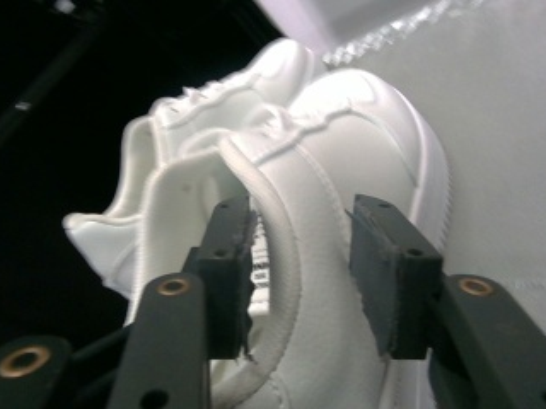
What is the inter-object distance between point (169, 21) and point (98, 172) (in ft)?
2.051

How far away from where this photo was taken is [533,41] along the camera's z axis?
235 mm

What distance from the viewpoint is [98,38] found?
1259 millimetres

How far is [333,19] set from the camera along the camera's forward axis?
4.961ft

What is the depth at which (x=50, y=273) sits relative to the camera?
3.739ft

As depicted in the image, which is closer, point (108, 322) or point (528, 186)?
point (528, 186)

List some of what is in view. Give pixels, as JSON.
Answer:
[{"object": "sneaker", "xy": [319, 212]}]

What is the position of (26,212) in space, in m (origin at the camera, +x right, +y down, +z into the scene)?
(-0.740, 0.023, 1.097)

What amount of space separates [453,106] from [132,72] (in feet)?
4.405

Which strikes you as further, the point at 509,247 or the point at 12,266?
the point at 12,266

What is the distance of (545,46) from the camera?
0.227 m

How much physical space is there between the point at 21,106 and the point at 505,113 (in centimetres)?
125.4

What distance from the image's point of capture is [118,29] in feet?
4.317

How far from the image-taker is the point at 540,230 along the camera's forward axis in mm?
174

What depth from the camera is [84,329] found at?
1194mm

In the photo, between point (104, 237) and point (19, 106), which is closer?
point (104, 237)

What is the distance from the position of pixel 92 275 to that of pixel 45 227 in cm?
21.7

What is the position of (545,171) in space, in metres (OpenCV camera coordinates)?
(0.138, -0.017, 0.188)
